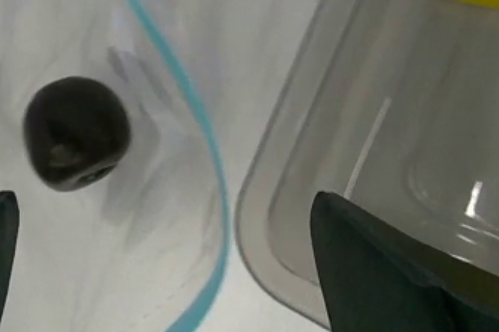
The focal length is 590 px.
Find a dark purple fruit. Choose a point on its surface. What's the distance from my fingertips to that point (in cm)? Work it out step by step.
Where the fingertips would meet: pixel (161, 207), depth ≈ 14.9 cm
Dark purple fruit: pixel (77, 135), depth ≈ 33.5 cm
Ahead = object depth - fingertip depth = 33.5 - 14.9 = 18.6 cm
Right of the fingertips ≈ -5.0 cm
Down from the fingertips ≈ -1.7 cm
Distance = √(ahead² + right² + down²) = √(18.6² + (-5.0)² + (-1.7)²) = 19.3 cm
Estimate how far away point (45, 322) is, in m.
0.442
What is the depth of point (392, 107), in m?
0.348
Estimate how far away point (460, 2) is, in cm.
33.5
